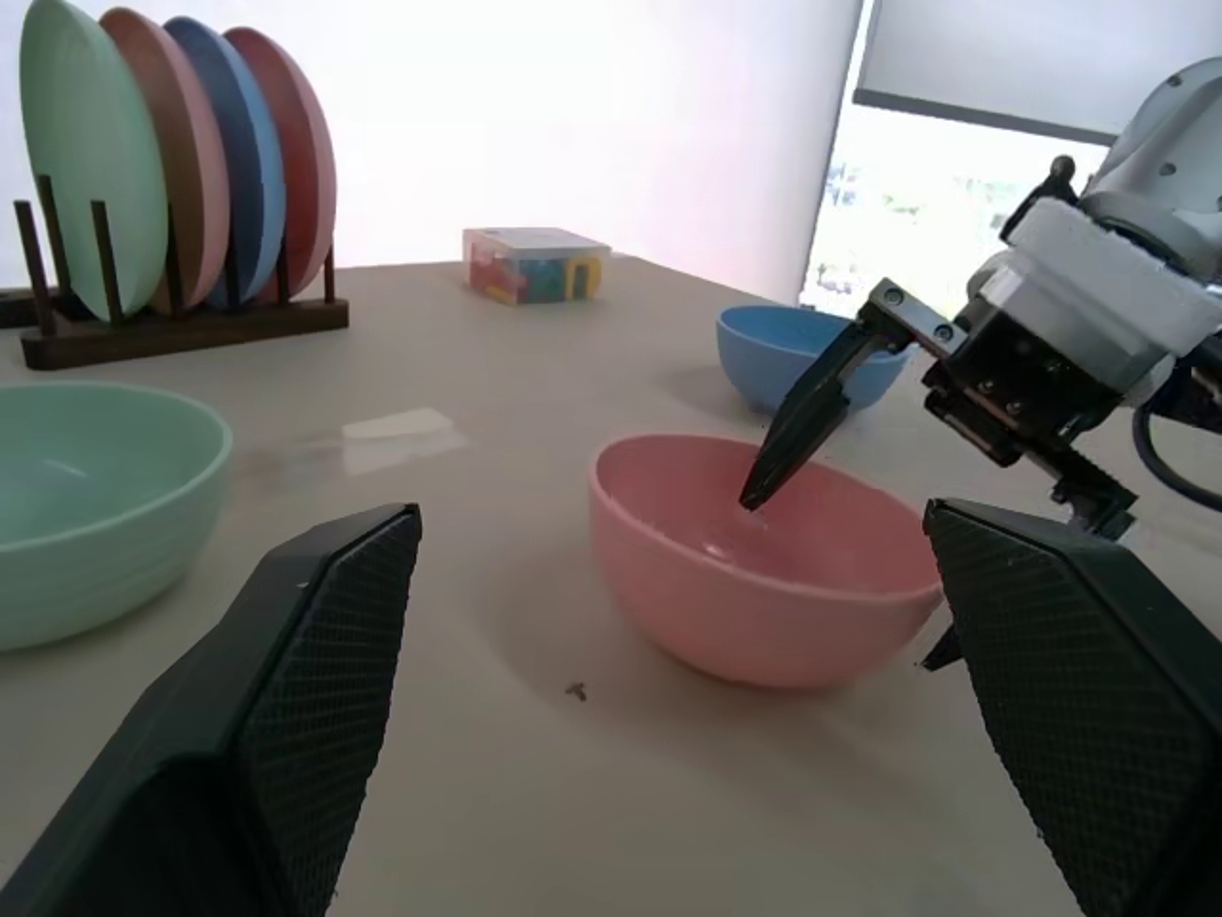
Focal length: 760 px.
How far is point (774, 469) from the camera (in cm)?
29.7
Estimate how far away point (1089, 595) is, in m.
0.069
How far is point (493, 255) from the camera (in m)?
0.734
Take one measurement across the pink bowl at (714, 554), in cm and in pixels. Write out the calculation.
Physical size ≈ 11.1 cm
Edge pixels: (591, 517), (928, 618)
Apparent size = √((928 − 591)² + (618 − 517)²) = 352 px
